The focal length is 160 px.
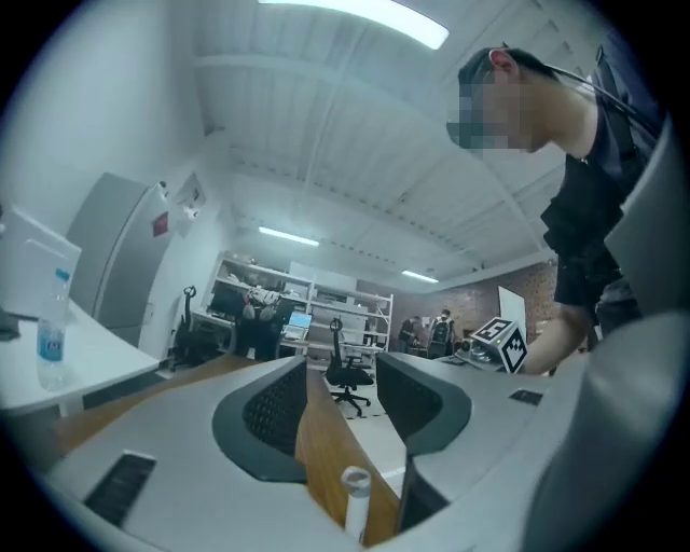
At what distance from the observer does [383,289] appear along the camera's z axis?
5.042 metres

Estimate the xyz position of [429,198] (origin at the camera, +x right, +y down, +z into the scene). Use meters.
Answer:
(1.331, -1.059, 2.109)

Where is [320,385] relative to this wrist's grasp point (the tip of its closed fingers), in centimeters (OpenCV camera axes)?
(-10.3, 53.6, 61.9)

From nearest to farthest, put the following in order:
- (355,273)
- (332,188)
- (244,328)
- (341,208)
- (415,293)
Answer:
1. (244,328)
2. (332,188)
3. (341,208)
4. (355,273)
5. (415,293)

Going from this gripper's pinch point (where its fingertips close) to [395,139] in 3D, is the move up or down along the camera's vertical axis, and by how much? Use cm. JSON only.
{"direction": "up", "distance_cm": 147.8}

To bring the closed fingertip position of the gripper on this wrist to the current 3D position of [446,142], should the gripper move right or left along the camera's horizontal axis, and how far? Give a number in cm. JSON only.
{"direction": "right", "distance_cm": 115.1}

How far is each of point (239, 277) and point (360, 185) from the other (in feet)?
10.157

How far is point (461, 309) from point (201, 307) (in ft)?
19.655

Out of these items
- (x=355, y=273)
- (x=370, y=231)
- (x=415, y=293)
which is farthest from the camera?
(x=415, y=293)

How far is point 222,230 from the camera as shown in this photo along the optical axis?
2691mm

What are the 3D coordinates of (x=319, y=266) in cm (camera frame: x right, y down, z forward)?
(-53.2, -10.2, 436.6)

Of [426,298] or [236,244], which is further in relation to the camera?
[426,298]

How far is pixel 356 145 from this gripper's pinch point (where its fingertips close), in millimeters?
2118

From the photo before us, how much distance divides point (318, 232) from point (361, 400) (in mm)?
3240

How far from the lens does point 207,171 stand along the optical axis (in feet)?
4.704

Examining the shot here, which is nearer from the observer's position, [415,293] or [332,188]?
[332,188]

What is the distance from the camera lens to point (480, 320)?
315.4 cm

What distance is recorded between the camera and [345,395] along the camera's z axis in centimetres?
184.8

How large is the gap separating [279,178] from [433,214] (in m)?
2.455

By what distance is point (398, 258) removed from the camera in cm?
402.9

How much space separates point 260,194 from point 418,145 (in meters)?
2.541

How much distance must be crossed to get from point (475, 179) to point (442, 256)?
2202mm

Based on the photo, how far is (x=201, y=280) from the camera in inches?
90.39

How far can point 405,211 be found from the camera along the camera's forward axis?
247.5 cm

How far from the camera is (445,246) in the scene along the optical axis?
2.984 m

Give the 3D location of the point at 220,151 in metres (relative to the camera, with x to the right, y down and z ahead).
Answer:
(-1.493, -1.501, 1.496)

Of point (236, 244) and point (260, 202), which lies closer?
point (260, 202)
